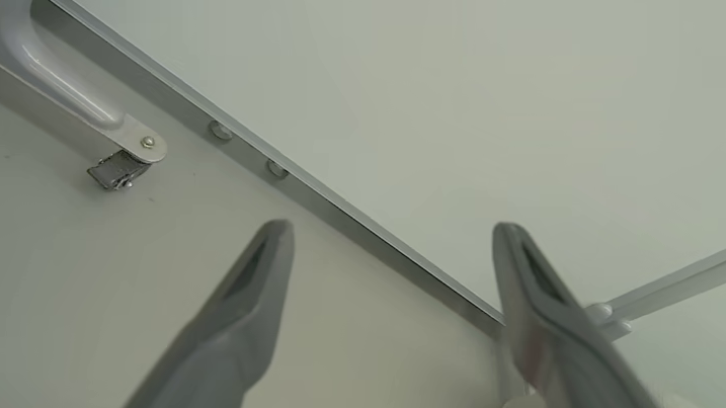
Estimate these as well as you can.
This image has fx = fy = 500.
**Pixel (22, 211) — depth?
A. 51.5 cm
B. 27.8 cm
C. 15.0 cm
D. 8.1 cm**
A

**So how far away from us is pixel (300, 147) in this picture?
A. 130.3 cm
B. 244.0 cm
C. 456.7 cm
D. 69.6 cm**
D

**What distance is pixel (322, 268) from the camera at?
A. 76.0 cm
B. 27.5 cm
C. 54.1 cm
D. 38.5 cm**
A

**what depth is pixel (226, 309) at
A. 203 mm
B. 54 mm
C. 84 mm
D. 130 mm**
C

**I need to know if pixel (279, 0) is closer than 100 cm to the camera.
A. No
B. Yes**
B

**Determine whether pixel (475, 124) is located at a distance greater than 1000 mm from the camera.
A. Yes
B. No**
B

